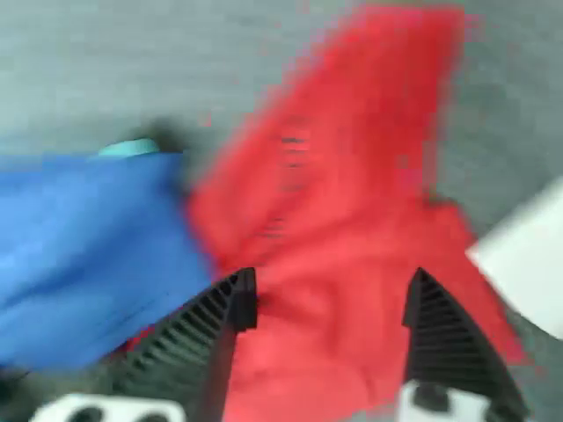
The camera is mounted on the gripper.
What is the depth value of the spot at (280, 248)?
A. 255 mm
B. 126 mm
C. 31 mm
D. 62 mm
A.

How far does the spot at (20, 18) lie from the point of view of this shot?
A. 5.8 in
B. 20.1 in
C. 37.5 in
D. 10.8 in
D.

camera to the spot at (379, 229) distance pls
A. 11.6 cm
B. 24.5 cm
B.

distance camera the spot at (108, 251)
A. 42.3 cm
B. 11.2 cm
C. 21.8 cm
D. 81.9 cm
C.

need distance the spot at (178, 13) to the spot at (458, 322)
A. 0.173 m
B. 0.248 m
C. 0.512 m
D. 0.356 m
B.

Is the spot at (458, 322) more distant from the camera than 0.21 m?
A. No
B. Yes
A.

